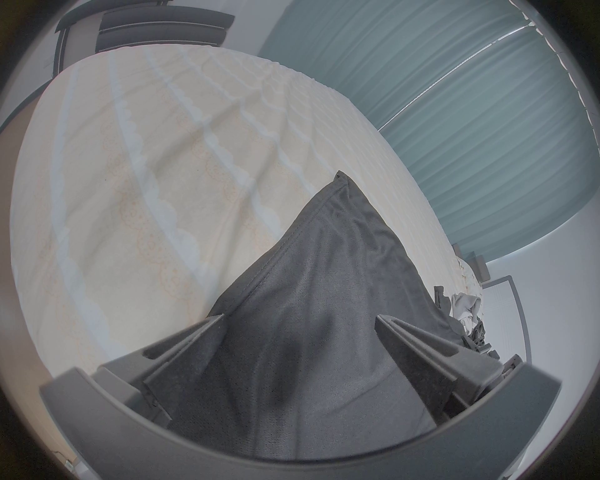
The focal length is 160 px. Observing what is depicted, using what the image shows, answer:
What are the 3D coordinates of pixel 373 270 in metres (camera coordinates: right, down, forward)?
(0.091, 0.037, 0.184)

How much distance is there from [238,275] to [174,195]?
78 mm

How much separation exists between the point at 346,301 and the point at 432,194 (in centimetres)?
163.8

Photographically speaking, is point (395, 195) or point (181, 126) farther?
point (395, 195)

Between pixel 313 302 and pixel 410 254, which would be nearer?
pixel 313 302

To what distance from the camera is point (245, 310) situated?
0.099m

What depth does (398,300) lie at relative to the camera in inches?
7.68

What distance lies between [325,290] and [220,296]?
0.084m

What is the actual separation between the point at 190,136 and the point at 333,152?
234mm

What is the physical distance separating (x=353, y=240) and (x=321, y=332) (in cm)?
10.8

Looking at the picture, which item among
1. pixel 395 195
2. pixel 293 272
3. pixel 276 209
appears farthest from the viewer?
pixel 395 195

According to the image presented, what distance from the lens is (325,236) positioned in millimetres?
162

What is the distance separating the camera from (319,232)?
0.526ft

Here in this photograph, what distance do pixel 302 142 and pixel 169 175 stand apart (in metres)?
0.193

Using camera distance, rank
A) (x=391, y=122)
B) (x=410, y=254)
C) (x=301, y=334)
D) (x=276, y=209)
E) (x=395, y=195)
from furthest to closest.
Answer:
(x=391, y=122)
(x=395, y=195)
(x=410, y=254)
(x=276, y=209)
(x=301, y=334)

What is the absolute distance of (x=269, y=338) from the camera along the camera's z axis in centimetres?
9.6

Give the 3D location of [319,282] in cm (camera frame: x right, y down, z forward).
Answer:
(1.8, 3.6, 13.6)

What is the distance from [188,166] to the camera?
4.52 inches

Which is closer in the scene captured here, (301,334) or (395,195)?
(301,334)

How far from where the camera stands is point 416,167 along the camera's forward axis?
115.6 cm

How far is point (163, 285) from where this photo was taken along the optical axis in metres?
0.079

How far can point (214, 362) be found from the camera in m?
0.076

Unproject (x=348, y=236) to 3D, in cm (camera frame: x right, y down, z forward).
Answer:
(5.7, -0.5, 18.2)
